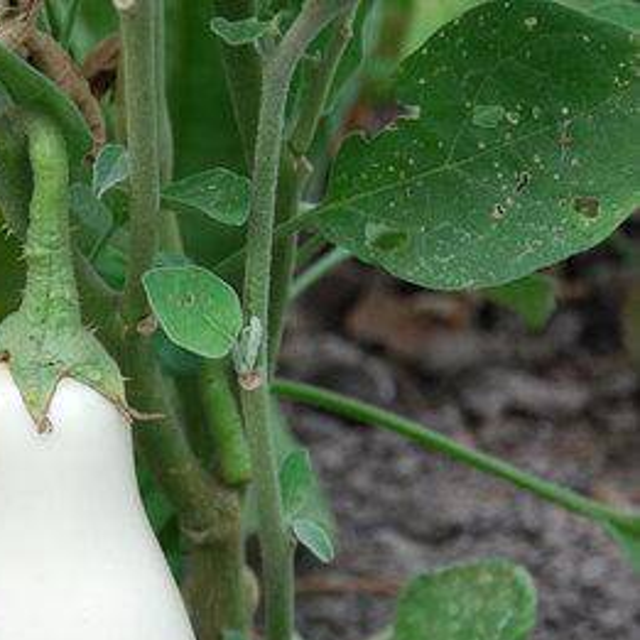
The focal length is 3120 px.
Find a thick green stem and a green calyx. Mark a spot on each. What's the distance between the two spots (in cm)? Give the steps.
Thick green stem: at (50, 231), depth ~ 74.2 cm
Green calyx: at (50, 297), depth ~ 74.6 cm
Difference in the image plane ~ 1.5 cm
Depth difference = 74.6 - 74.2 = 0.4 cm
Straight-line distance = sqrt(difference in the image plane**2 + depth difference**2) = sqrt(1.5**2 + 0.4**2) = 1.6 cm
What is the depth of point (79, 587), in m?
0.751
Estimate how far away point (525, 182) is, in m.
0.786
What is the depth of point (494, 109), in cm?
78.8
